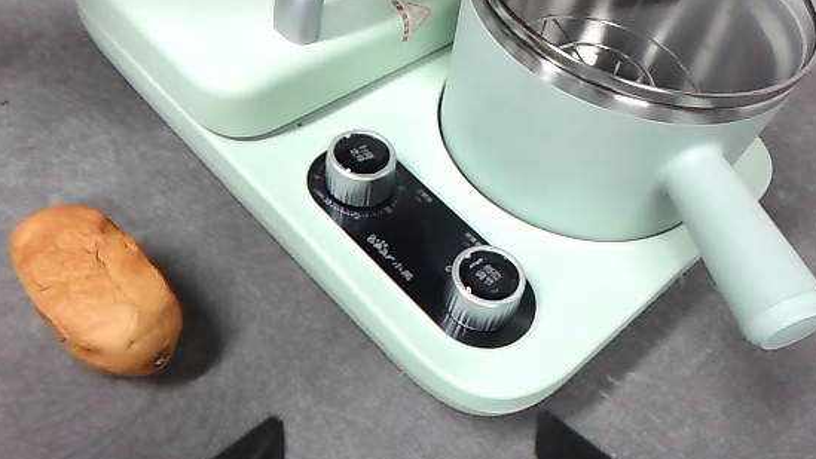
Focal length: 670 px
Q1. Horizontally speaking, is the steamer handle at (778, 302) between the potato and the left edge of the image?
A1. No.

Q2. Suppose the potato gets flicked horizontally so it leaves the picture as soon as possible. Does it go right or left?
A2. Left.

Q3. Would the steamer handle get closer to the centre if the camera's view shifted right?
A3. Yes.

